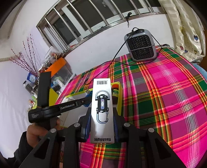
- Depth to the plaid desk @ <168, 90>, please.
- 155 mm
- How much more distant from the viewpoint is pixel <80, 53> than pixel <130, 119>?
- 481 mm
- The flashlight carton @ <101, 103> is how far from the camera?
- 112 mm
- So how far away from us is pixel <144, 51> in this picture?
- 260 mm
